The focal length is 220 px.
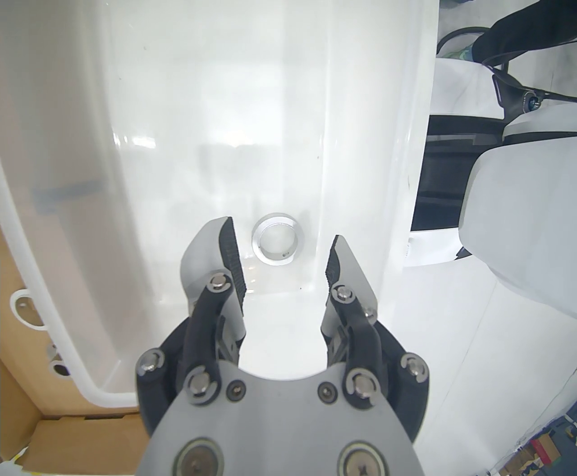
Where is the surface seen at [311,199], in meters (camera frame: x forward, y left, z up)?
(0.204, -0.028, 0.040)

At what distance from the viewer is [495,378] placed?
1734 millimetres

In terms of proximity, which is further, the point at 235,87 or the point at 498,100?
the point at 498,100

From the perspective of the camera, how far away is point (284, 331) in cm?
25.7

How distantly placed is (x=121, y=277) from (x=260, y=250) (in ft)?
0.387

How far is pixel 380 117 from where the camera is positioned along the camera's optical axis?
18.7cm

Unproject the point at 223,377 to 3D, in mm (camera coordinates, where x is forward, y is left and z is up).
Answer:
(62, 17, -40)

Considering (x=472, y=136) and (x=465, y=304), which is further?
(x=465, y=304)

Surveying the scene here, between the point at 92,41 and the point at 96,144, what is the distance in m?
0.073

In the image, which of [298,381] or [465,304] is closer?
[298,381]

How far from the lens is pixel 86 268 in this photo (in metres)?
0.136

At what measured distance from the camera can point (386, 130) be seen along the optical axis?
0.628ft

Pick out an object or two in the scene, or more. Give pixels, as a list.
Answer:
- silver metal ring (278, 239)

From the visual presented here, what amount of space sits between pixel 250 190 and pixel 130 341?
16.4cm

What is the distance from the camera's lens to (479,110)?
530mm

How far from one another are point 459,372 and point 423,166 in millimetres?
1853

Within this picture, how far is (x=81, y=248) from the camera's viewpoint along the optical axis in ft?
0.436

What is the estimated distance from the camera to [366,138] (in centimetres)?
19.1
